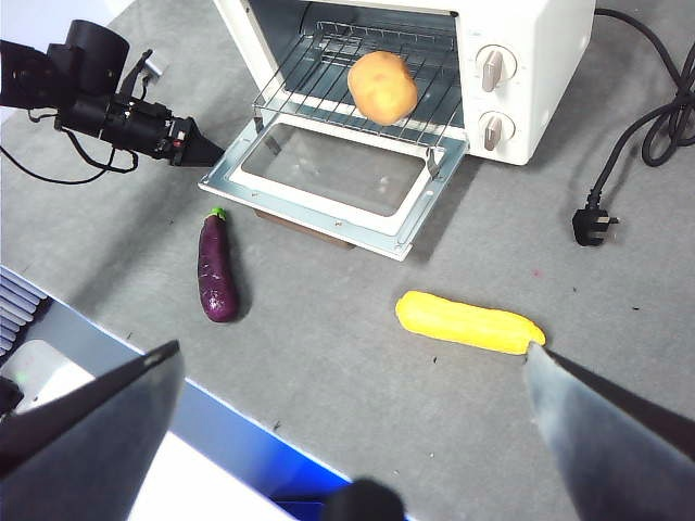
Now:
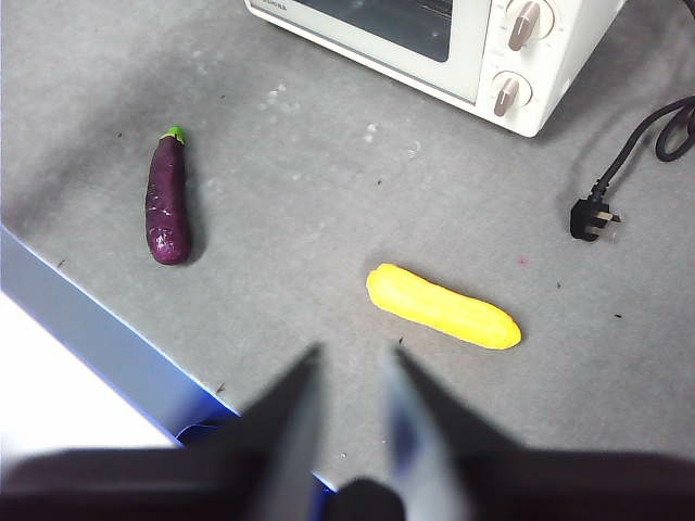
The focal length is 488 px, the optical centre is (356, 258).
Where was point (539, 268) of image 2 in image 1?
[553, 277]
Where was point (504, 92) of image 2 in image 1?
[489, 129]
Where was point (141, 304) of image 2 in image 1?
[201, 360]
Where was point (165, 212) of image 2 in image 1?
[215, 276]
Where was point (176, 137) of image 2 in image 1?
[218, 215]
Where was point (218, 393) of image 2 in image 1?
[275, 430]
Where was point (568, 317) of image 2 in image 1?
[588, 316]
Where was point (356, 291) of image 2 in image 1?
[388, 321]
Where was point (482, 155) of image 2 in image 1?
[485, 188]
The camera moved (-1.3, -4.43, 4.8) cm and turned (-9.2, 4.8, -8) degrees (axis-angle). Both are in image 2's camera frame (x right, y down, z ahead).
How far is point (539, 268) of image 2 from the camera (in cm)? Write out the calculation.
Same point in image 1: (553, 277)
Lens distortion: small
With the camera's turn undone = (553, 277) rotated by (9.2, -4.8, 8) degrees = (508, 223)
Shift in y = 223 - 268 = -45 px
Pixels from centre = 223 - 258 = -35 px
Depth = (focal length · move down - pixels from centre · move ahead) / shift = (488 · (-4.43) - (-35) · 4.8) / (-45) = (-2161.84 - (-168)) / (-45) = -1993.84 / (-45) = 44.3 cm
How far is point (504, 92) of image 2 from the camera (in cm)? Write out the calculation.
Same point in image 1: (489, 129)
Lens distortion: small
With the camera's turn undone = (489, 129) rotated by (9.2, -4.8, 8) degrees = (475, 63)
Shift in x = 475 - 504 = -29 px
Pixels from centre = 475 - 356 = 119 px
Depth = (focal length · move right - pixels from centre · move ahead) / shift = (488 · (-1.3) - 119 · 4.8) / (-29) = (-634.4 - 571.2) / (-29) = -1205.6 / (-29) = 41.6 cm
